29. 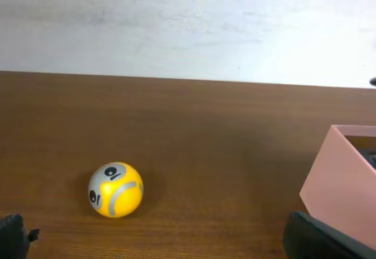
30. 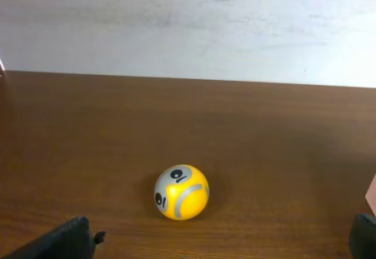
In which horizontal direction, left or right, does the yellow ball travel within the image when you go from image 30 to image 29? left
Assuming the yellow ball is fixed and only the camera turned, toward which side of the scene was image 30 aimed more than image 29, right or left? left
